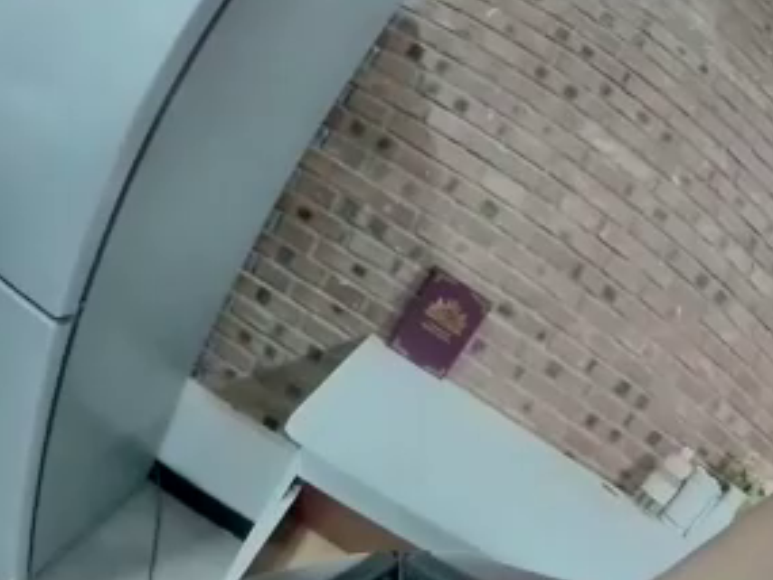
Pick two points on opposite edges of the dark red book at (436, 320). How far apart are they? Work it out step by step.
Real size ~ 15.6 cm
Edges: (410, 304), (467, 341)
Apparent size = sqrt((467 - 410)**2 + (341 - 304)**2) = 68 px
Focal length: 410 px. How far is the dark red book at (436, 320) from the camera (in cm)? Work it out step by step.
Depth = focal length * real size / apparent size = 410 * 15.6 / 68 = 94.1 cm
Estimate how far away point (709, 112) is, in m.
0.799
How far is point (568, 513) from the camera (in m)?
0.669
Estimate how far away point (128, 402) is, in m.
0.737
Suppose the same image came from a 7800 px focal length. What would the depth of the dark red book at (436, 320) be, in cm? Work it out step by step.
Depth = focal length * real size / apparent size = 7800 * 15.6 / 68 = 1789.4 cm
